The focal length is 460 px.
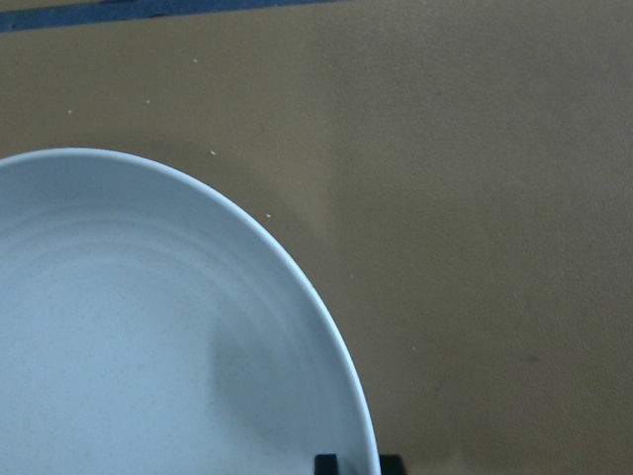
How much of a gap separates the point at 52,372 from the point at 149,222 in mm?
71

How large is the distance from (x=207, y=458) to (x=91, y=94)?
0.152 meters

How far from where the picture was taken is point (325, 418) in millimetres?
149

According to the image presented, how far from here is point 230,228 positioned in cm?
15.8

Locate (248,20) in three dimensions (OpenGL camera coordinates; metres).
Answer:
(-0.027, 0.086, -0.181)

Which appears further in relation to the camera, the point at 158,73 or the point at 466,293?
the point at 158,73

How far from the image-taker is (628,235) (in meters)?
0.150

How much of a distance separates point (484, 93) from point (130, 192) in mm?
131

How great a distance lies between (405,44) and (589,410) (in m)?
0.141

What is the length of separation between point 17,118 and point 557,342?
9.11 inches

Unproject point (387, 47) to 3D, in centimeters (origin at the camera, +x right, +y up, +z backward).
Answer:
(2.6, 7.0, -17.0)

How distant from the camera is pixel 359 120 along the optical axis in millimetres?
169

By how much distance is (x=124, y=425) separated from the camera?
0.169 metres

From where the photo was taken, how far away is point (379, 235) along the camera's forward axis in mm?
164

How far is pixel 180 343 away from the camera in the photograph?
16.8cm

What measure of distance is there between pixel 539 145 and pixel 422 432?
10.6cm

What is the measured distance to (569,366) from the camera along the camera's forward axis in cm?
15.0

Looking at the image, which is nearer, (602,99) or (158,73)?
(602,99)

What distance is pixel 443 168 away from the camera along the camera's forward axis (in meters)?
0.162

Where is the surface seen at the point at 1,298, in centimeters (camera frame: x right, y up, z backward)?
(-12.6, -2.5, -18.2)

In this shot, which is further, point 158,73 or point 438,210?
point 158,73
